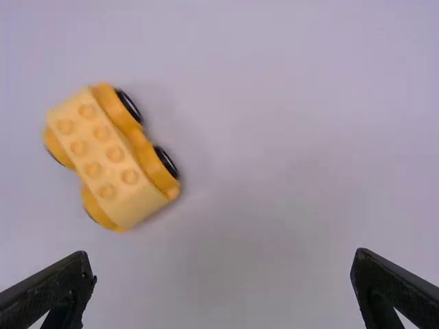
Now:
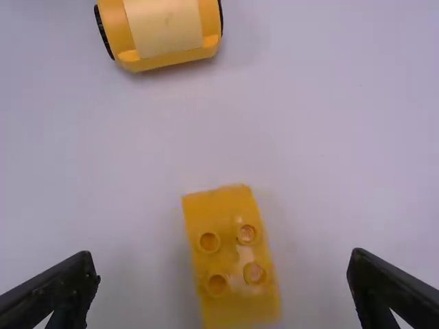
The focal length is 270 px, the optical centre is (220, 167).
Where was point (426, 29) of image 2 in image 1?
[343, 88]
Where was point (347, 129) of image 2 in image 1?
[294, 208]
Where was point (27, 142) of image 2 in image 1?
hidden
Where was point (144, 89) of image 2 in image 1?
[134, 228]
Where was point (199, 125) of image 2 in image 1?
[184, 243]
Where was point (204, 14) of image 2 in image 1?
[157, 182]
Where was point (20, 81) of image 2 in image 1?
[47, 252]
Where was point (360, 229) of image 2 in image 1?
[319, 283]
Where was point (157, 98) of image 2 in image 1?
[146, 232]
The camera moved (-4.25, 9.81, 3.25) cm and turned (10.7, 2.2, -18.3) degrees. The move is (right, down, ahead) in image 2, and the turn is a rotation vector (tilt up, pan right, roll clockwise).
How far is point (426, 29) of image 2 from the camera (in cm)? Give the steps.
Match in image 1: (343, 88)
Lens distortion: small
Without the rotation = (343, 88) rotated by (-10.7, -2.2, 18.3) degrees = (338, 179)
Shift in y = 179 - 29 = 150 px
Pixels from centre = 179 - 167 = 12 px
Depth = (focal length * move down - pixels from centre * move ahead) / shift = (270 * 9.81 - 12 * 3.25) / 150 = (2648.7 - 39) / 150 = 2609.7 / 150 = 17.4 cm
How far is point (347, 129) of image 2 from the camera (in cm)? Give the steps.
Match in image 1: (294, 208)
Lens distortion: small
Without the rotation = (294, 208) rotated by (-10.7, -2.2, 18.3) degrees = (261, 281)
Shift in y = 281 - 129 = 152 px
Pixels from centre = 281 - 167 = 114 px
Depth = (focal length * move down - pixels from centre * move ahead) / shift = (270 * 9.81 - 114 * 3.25) / 152 = (2648.7 - 370.5) / 152 = 2278.2 / 152 = 15.0 cm
